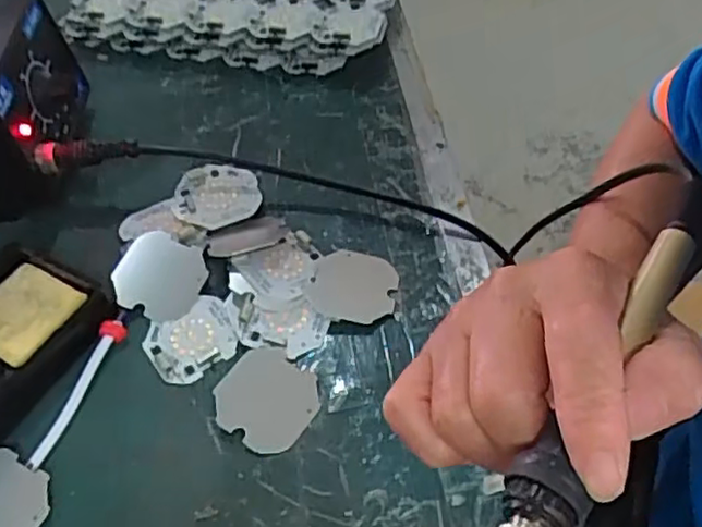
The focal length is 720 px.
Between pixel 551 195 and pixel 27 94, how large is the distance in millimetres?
1229

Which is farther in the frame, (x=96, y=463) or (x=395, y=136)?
(x=395, y=136)

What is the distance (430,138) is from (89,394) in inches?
10.06

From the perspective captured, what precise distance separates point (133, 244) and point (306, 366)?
0.127 m

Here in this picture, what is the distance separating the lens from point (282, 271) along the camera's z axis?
0.403 m

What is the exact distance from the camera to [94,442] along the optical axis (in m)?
0.354

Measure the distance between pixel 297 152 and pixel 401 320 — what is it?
0.148 meters

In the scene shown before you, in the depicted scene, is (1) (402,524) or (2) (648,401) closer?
(2) (648,401)

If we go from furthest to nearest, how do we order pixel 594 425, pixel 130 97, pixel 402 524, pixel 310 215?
pixel 130 97 → pixel 310 215 → pixel 402 524 → pixel 594 425

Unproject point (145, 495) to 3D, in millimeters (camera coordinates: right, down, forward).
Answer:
(-94, 106, 340)

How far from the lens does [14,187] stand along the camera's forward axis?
0.441 metres

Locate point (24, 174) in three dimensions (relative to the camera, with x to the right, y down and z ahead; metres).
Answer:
(-0.192, -0.053, 0.434)

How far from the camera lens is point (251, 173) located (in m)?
0.453

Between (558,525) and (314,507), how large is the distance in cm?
16.5

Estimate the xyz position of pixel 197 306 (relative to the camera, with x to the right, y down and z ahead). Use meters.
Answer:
(-0.084, 0.023, 0.403)

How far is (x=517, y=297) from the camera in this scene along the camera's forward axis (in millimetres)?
228

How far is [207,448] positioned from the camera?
0.352 meters

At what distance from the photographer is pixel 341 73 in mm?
522

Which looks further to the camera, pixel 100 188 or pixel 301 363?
pixel 100 188

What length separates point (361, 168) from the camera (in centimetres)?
46.0

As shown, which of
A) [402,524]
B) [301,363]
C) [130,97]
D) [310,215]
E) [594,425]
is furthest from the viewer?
[130,97]

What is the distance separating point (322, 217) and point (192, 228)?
0.077 metres

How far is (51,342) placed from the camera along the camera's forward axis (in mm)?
383
